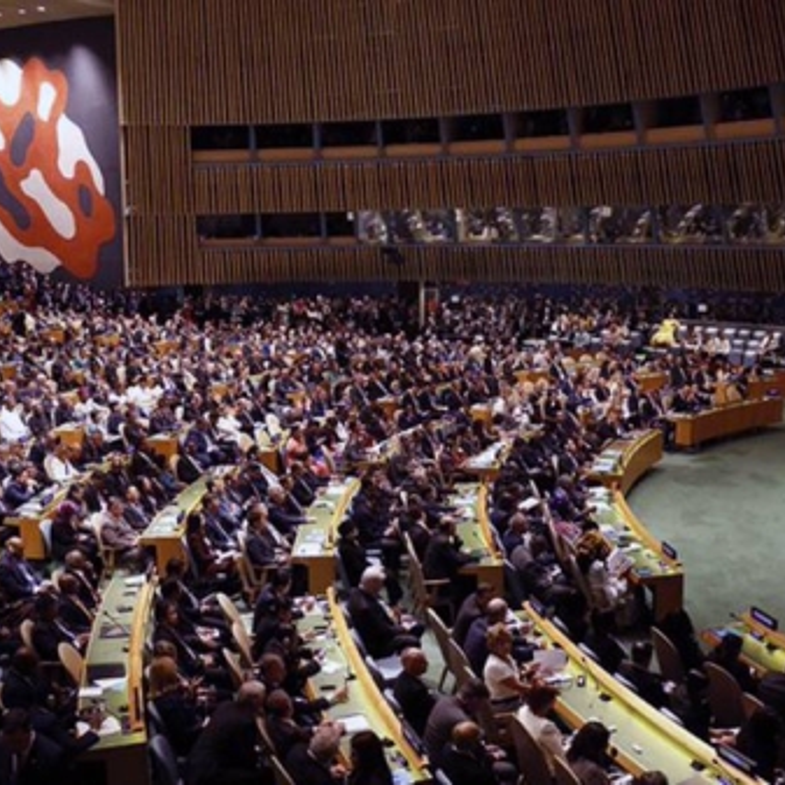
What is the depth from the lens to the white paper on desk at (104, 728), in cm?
631.2
